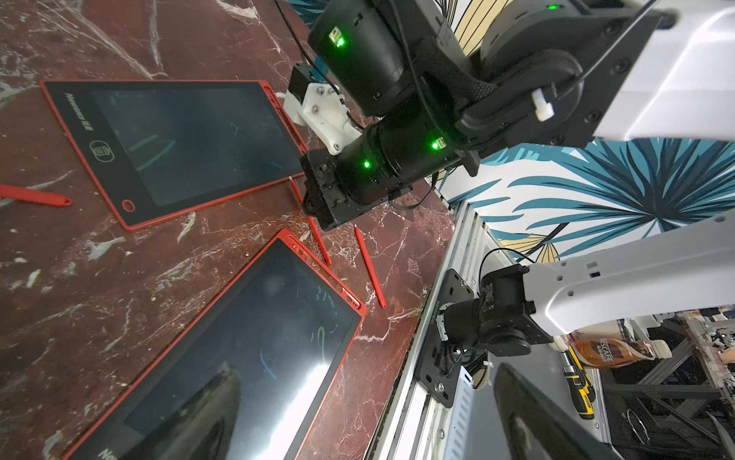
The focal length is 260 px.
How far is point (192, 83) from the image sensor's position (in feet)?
1.004

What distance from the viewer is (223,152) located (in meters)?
0.296

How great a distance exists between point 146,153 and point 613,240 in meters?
0.783

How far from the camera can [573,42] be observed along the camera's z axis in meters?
0.122

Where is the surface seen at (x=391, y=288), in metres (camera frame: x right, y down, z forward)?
(0.037, 0.082, 0.381)

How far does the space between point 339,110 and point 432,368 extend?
330mm

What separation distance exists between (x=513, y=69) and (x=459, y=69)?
0.027m

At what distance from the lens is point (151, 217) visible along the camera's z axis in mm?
232

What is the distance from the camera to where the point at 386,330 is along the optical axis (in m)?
0.346

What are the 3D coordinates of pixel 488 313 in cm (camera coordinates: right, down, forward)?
(15.3, 10.0, 32.4)

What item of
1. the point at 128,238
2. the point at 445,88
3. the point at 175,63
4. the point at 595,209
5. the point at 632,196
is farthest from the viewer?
the point at 595,209

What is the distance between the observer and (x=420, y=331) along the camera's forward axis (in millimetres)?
381

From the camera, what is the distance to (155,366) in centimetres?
20.0

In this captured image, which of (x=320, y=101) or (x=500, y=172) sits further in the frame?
(x=500, y=172)

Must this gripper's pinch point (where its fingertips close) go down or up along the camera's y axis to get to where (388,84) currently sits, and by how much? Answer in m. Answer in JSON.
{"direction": "up", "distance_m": 0.134}

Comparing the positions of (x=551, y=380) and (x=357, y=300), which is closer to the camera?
(x=357, y=300)

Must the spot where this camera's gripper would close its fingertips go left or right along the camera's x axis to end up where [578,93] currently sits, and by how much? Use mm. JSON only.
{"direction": "right", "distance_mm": 103}

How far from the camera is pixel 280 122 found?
0.364 metres

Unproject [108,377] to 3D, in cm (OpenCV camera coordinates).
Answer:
(-18.6, 10.0, 18.5)

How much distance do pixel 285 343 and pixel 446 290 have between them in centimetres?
28.0

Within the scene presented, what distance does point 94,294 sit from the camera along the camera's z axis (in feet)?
0.644

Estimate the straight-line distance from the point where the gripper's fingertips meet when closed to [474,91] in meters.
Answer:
0.143

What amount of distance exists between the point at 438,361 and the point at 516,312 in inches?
5.17

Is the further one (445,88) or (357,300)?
(357,300)

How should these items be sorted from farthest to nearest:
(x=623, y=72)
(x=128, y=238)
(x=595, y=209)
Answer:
(x=595, y=209) > (x=128, y=238) > (x=623, y=72)

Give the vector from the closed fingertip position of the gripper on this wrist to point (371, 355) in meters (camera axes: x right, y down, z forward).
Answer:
(0.006, 0.096, 0.224)

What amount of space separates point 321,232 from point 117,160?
0.682 ft
